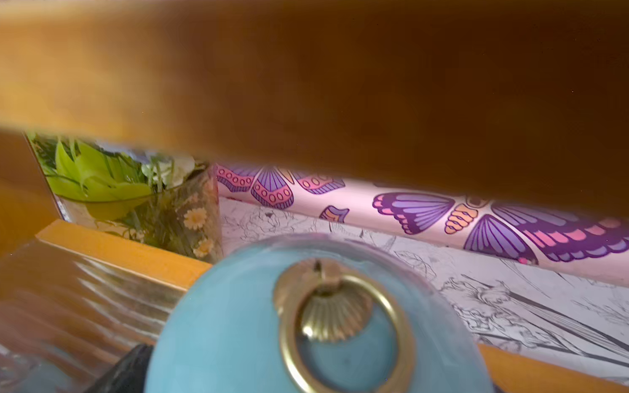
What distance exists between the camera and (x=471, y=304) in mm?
378

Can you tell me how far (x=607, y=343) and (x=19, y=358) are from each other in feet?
1.728

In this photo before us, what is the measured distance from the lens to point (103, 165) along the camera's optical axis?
0.232 meters

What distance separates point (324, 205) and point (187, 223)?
0.933 feet

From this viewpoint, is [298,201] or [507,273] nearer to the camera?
[507,273]

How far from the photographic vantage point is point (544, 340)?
0.340m

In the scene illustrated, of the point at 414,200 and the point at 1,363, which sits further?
the point at 414,200

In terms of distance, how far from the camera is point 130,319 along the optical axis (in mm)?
159

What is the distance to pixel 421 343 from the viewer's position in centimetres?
6.5

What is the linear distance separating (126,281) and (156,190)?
0.385ft

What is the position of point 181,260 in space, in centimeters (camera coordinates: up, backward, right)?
(-4.1, -18.8, -9.2)

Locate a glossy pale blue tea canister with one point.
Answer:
[321,363]

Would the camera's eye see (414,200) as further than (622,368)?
Yes

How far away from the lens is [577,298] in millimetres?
393

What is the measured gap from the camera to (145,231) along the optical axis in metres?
0.278

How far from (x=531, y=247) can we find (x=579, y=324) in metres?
0.123

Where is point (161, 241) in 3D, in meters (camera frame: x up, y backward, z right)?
(-0.045, -0.292, -0.165)

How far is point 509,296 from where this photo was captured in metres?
0.391
